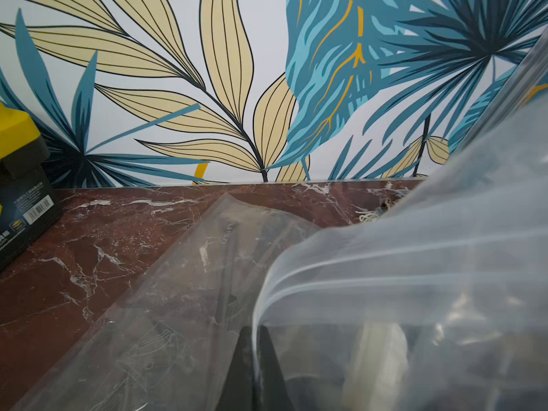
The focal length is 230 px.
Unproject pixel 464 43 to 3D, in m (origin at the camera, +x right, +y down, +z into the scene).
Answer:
(0.362, -0.290, 0.475)

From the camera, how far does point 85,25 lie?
28.3 centimetres

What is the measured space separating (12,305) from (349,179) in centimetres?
65.5

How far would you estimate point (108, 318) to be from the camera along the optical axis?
0.264m

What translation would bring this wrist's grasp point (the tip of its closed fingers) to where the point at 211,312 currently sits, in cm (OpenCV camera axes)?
(-7.3, 7.9, 19.5)

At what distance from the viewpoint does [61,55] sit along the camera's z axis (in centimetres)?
29.2

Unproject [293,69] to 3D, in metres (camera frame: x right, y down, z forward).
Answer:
(0.032, -0.223, 0.405)

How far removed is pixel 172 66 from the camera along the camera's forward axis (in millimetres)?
345

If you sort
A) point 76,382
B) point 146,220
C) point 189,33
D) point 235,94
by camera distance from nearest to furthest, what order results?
point 76,382 < point 189,33 < point 146,220 < point 235,94

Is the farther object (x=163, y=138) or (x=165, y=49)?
(x=163, y=138)

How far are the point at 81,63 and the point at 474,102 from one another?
79.1 cm

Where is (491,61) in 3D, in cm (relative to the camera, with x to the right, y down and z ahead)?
(44.6, -28.0, 51.9)

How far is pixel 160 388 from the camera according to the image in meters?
0.230

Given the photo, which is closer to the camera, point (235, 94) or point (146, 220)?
point (146, 220)

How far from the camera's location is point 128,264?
31.5 cm

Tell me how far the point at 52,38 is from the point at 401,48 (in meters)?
0.555

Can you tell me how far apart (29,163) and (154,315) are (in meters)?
0.240

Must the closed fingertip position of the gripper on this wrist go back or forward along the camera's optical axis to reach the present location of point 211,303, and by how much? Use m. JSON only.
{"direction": "forward", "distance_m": 0.203}

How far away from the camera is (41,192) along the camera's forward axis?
11.70 inches

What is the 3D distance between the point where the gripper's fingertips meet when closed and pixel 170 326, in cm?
23.0

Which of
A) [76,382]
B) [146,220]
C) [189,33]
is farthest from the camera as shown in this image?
[146,220]

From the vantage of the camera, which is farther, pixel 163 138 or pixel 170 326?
pixel 163 138

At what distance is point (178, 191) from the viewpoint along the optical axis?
0.437 m

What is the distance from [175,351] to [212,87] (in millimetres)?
367

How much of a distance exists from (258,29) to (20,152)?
35.6 cm

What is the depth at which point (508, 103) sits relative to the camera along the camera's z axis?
0.572 m

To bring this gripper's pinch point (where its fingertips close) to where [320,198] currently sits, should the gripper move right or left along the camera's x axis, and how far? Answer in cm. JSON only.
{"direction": "right", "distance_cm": 10.7}
